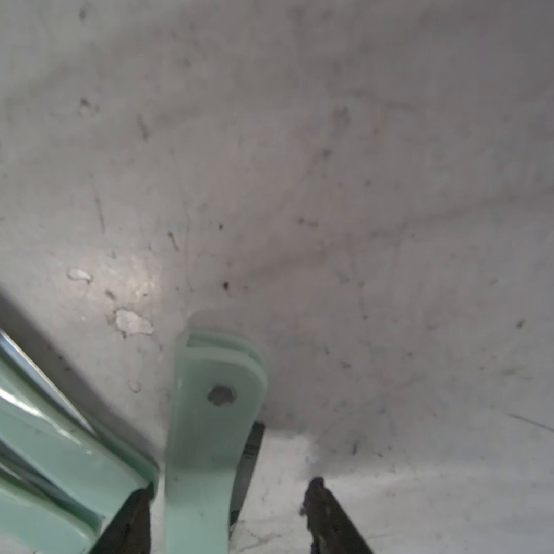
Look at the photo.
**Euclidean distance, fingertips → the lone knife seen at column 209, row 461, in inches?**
0.6 in

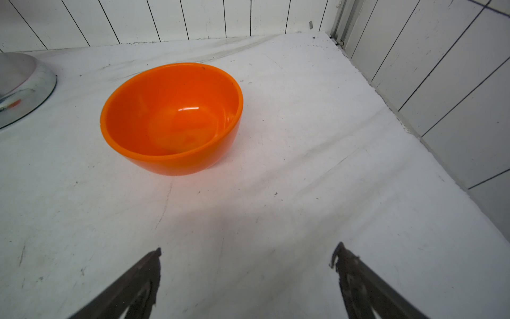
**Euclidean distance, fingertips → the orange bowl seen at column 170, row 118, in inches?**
6.0 in

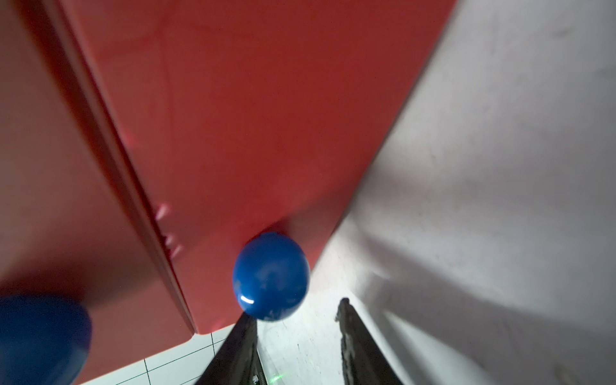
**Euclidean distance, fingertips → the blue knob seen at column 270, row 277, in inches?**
1.3 in

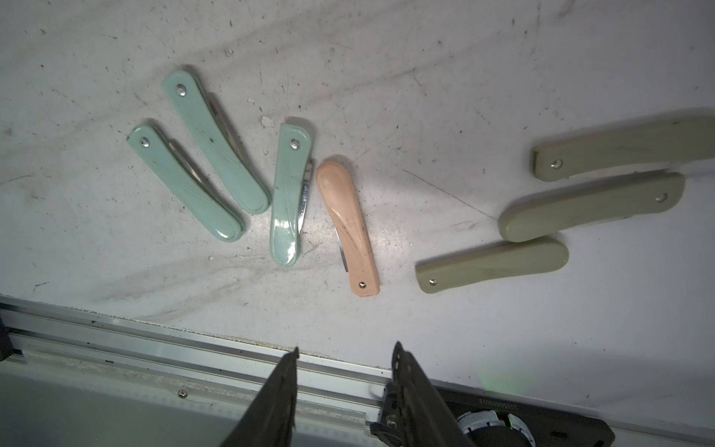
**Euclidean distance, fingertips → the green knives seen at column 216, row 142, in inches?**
6.0 in

